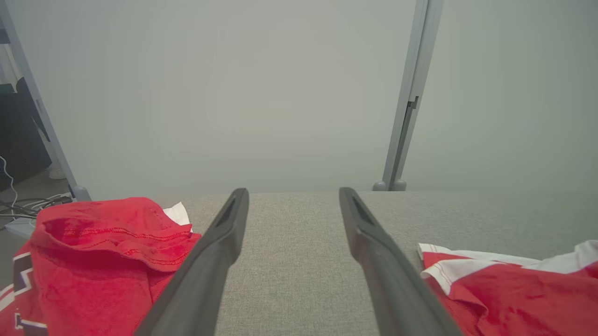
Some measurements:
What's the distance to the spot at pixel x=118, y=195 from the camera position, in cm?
72.0cm
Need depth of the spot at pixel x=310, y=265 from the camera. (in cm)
26.2cm
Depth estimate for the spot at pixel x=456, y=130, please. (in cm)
68.2cm
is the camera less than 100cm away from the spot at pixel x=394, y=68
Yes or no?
yes
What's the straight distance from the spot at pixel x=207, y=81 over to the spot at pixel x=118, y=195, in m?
0.478m
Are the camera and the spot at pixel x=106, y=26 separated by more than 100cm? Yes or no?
no
